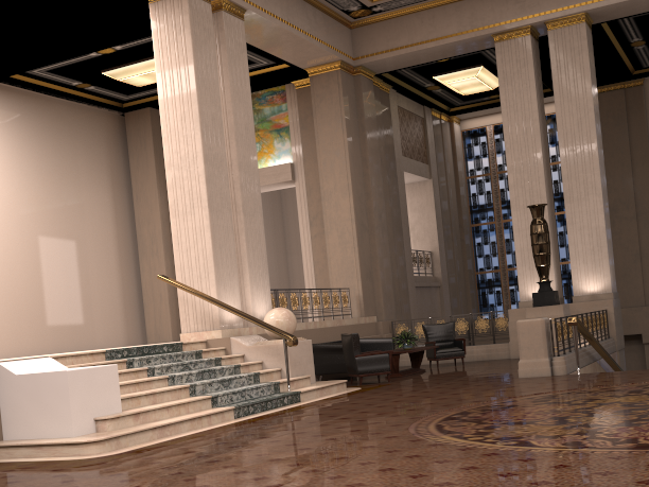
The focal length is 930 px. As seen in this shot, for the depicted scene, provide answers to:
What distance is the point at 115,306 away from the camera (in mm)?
20755

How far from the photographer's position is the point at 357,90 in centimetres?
2016

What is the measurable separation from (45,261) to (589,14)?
11646 mm

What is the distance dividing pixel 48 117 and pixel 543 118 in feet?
33.2

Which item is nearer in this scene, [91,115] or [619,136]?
[91,115]

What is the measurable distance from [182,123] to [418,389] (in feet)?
17.6

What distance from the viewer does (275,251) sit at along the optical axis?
28271 millimetres

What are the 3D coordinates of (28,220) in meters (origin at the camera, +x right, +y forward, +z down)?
(-5.95, 18.60, -0.47)

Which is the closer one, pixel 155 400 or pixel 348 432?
pixel 348 432

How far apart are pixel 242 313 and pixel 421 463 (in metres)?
6.96

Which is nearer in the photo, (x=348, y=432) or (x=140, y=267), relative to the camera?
(x=348, y=432)

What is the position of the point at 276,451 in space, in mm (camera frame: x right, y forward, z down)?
(-400, 7649, 1728)

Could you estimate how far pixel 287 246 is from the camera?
29.0m

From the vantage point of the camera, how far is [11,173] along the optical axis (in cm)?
1834

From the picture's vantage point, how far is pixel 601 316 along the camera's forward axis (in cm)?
1702

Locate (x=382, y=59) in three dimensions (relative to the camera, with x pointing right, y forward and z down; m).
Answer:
(1.18, 19.86, -3.76)

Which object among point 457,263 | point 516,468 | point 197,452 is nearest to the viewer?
point 516,468

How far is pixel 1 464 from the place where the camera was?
853cm

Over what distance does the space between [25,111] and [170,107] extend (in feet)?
19.5

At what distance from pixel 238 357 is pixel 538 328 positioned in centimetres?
428

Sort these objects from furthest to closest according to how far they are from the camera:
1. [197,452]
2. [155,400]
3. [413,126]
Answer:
[413,126]
[155,400]
[197,452]

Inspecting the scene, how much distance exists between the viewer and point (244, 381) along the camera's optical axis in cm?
1243

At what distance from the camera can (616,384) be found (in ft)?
35.5
